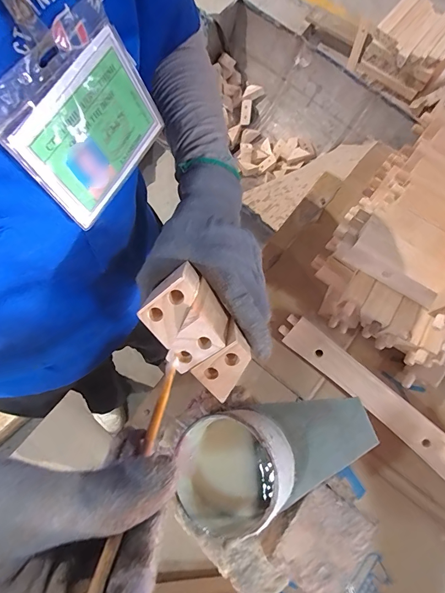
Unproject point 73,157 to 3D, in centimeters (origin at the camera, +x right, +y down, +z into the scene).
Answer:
(-8.6, -8.0, 19.9)

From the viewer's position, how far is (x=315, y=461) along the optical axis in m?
0.272

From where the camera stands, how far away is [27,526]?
123 millimetres

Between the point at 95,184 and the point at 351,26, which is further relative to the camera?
the point at 351,26

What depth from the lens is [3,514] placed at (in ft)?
0.403

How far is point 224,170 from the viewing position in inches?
11.87

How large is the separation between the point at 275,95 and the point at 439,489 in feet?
4.281

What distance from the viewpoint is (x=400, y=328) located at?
390 millimetres

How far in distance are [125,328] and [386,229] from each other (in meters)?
0.300

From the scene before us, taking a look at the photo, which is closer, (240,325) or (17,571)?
(17,571)

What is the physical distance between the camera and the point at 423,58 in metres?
1.250

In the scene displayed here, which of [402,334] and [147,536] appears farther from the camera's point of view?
[402,334]

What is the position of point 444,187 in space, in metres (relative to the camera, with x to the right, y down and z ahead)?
(0.239, -0.117, 0.390)

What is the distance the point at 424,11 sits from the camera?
4.251 feet

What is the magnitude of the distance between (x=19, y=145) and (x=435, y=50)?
1561 millimetres

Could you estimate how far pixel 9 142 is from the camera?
170 mm

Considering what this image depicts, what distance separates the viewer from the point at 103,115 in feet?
0.689

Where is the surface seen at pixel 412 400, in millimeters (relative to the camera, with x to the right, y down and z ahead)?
(247, 135, 470)

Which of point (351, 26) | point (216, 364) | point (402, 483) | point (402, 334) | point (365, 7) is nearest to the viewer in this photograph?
point (216, 364)

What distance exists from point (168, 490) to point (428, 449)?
0.412 metres

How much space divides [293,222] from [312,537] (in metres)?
0.402

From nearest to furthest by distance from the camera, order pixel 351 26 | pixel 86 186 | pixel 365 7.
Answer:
pixel 86 186
pixel 351 26
pixel 365 7

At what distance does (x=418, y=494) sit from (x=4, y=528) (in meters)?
0.472
